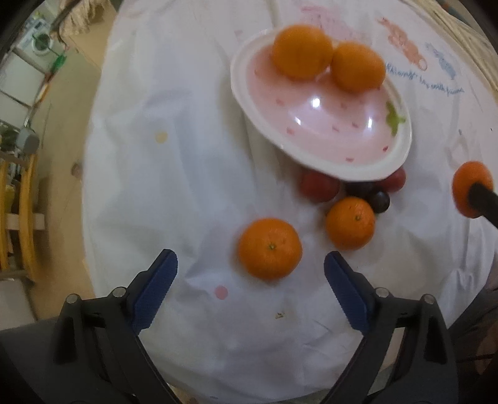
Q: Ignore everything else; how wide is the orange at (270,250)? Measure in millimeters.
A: Approx. 43 mm.
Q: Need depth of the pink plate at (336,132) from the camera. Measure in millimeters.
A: Approx. 165 mm.
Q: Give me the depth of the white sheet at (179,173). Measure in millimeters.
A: Approx. 133 mm.
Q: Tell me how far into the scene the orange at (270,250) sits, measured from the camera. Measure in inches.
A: Approx. 4.7 in.
